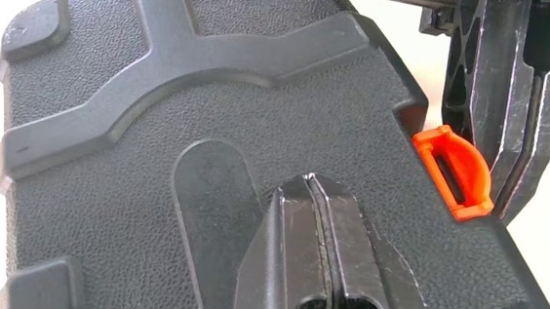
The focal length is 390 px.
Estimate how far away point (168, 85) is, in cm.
12.2
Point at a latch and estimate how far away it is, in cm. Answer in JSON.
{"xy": [453, 173], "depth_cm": 10.7}
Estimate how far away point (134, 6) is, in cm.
14.2
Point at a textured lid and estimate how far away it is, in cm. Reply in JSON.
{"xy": [161, 129], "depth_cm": 11.6}
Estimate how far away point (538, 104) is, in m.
0.104
